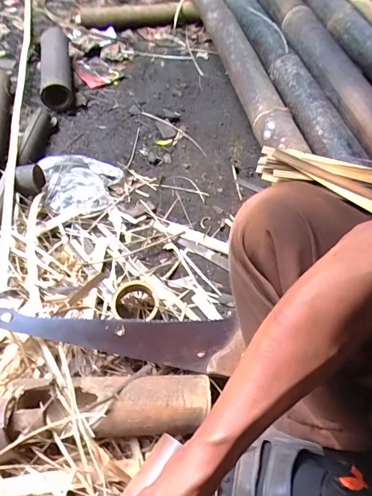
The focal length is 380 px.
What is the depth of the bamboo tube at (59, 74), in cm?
111.4
